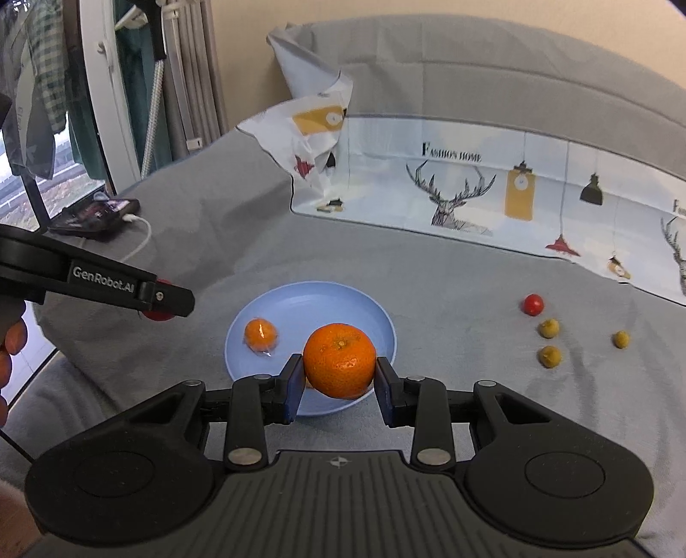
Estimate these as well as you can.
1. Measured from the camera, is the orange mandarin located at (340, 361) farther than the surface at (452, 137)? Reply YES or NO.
NO
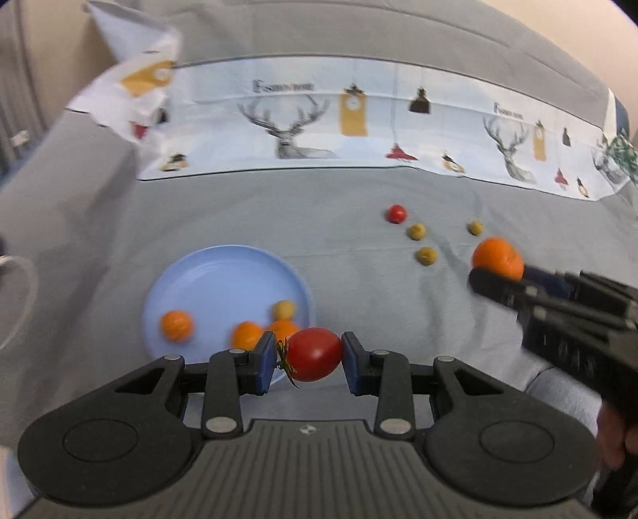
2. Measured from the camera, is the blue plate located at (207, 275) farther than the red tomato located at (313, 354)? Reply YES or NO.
YES
